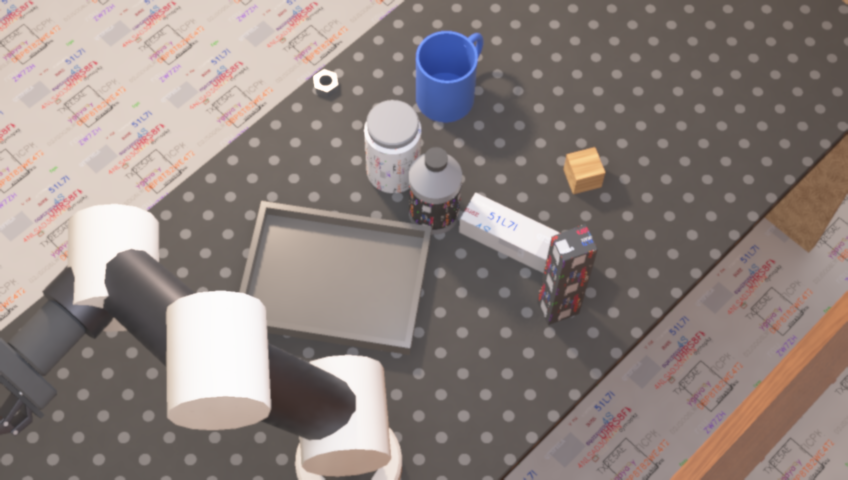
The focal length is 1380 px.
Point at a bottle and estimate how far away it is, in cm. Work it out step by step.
Pixel: (435, 190)
Opposite edges: (409, 191), (460, 191)
Size in pixels = 460 - 409 = 51 px
True size ≈ 6.7 cm
Distance from the camera = focal length * true size / size in pixels = 1380 * 6.7 / 51 = 181.3 cm
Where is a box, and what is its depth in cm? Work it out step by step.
Pixel: (507, 231)
Opposite edges: (499, 251), (517, 213)
Size in pixels = sqrt((517 - 499)^2 + (251 - 213)^2) = 42 px
True size ≈ 5.7 cm
Distance from the camera = focal length * true size / size in pixels = 1380 * 5.7 / 42 = 187.3 cm
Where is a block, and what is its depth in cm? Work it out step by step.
Pixel: (584, 170)
Opposite edges: (579, 151), (588, 189)
Size in pixels = sqrt((588 - 579)^2 + (189 - 151)^2) = 39 px
True size ≈ 5.4 cm
Distance from the camera = focal length * true size / size in pixels = 1380 * 5.4 / 39 = 191.1 cm
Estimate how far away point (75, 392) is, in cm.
178.5
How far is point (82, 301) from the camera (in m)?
1.472
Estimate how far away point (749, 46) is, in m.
2.032
